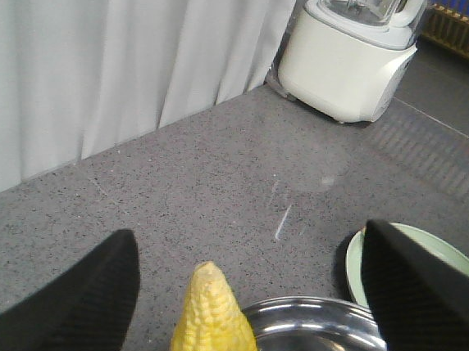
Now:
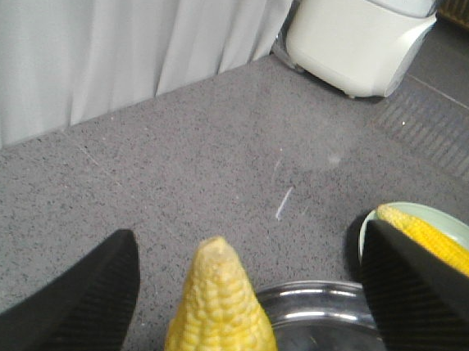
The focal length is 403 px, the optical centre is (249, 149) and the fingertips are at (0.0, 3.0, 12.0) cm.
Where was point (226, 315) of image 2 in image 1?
[215, 321]
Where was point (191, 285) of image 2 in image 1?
[189, 299]
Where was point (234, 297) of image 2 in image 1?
[221, 307]
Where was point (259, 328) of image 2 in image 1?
[242, 332]
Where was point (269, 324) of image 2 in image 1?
[250, 329]
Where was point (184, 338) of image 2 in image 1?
[185, 340]
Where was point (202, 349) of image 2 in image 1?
[198, 348]
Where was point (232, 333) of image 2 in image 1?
[220, 335]
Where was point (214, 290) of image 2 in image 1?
[206, 302]
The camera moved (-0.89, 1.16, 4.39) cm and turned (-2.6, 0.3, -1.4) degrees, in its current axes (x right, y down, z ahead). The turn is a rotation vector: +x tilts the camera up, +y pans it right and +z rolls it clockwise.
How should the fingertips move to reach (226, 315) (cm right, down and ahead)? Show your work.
In image 1: (215, 321)
Lens distortion: small
Corrected for the turn = (215, 321) rotated by (2.6, -0.3, 1.4) degrees = (210, 299)
Shift in x = 210 - 226 = -16 px
Pixels from centre = 210 - 249 = -39 px
Depth = (focal length * move right - pixels from centre * move ahead) / shift = (403 * (-0.89) - (-39) * 4.39) / (-16) = (-358.67 - (-171.21)) / (-16) = -187.46 / (-16) = 11.7 cm
Right of the camera = (x - centre x) * depth / focal length = (226 - 249) * 11.7 / 403 = -0.7 cm
Down from the camera = (y - centre y) * depth / focal length = (315 - 149) * 11.7 / 403 = 4.8 cm
From the fingertips = (right, down, depth) - fingertips = (-0.7, 4.8, 11.7) - (0.0, 3.0, 12.0) = (-0.7, 1.8, -0.3) cm
Between the fingers? maybe
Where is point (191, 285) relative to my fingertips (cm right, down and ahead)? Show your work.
In image 1: (189, 299)
Lens distortion: small
Corrected for the turn = (189, 299) rotated by (2.6, -0.3, 1.4) degrees = (184, 277)
Shift in y = 277 - 285 = -8 px, too small to triangulate
Depth by eye ≈ 12.4 cm
Right of the camera = (x - centre x) * depth / focal length = (191 - 249) * 12.4 / 403 = -1.8 cm
Down from the camera = (y - centre y) * depth / focal length = (285 - 149) * 12.4 / 403 = 4.2 cm
From the fingertips = (right, down, depth) - fingertips = (-1.8, 4.2, 12.4) - (0.0, 3.0, 12.0) = (-1.8, 1.2, 0.4) cm
Between the fingers? maybe
